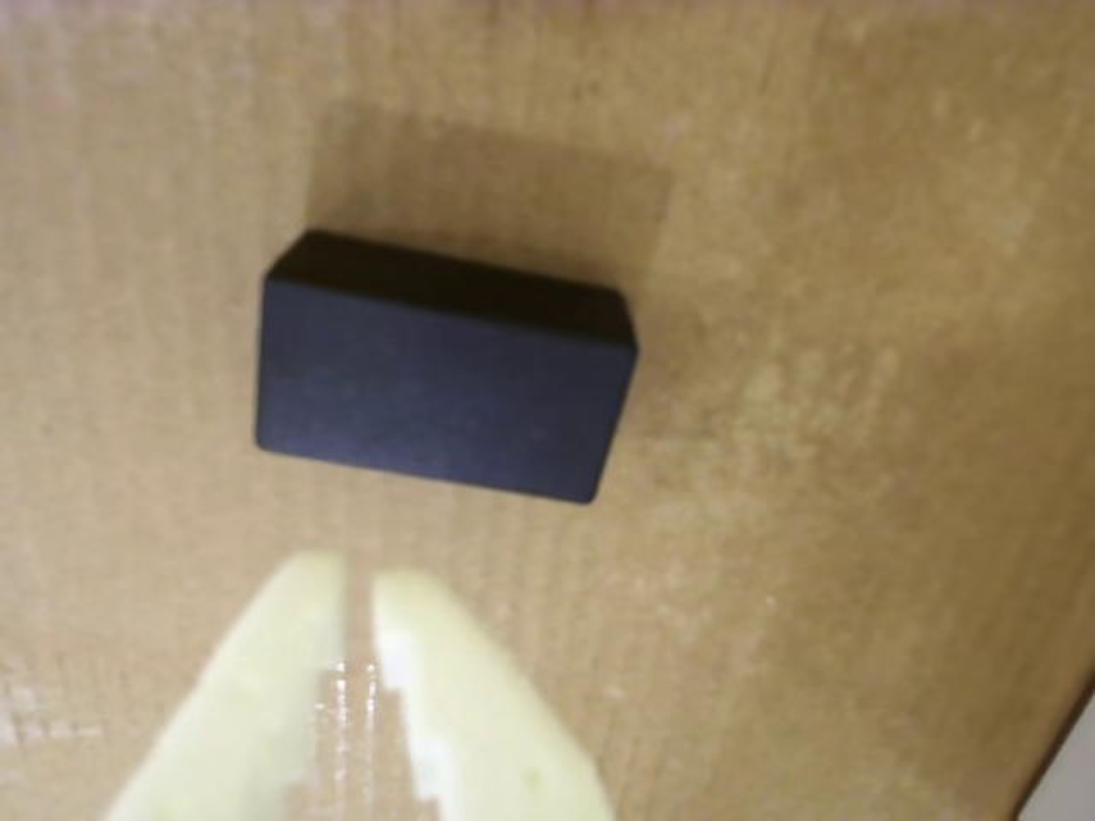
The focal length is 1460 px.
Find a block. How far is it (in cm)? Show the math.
Pixel: (443, 368)
Edge pixels: (260, 335), (622, 398)
Apparent size = √((622 − 260)² + (398 − 335)²) = 367 px
True size ≈ 3.4 cm
Depth = focal length × true size / apparent size = 1460 × 3.4 / 367 = 13.5 cm
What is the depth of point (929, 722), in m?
0.195
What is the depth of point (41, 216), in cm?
14.1
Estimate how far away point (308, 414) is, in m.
0.137
